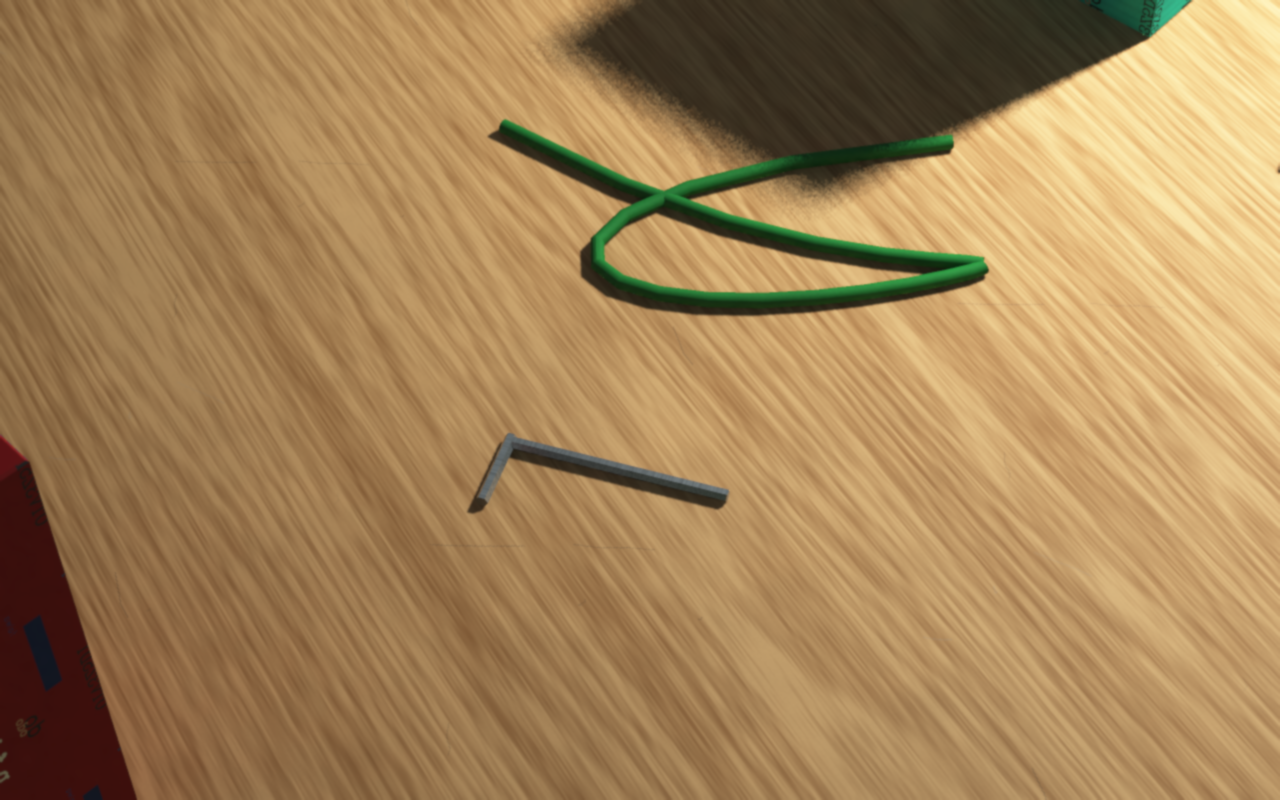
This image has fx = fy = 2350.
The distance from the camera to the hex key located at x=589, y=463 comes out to 78.4 cm.
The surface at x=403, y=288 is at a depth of 84.1 cm.
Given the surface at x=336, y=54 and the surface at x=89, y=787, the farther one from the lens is the surface at x=336, y=54.
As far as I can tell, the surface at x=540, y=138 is 88.4 cm from the camera.
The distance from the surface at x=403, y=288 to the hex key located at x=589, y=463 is 10.8 cm.
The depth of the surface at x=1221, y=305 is 83.4 cm.
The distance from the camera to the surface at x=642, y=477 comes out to 78.0 cm.
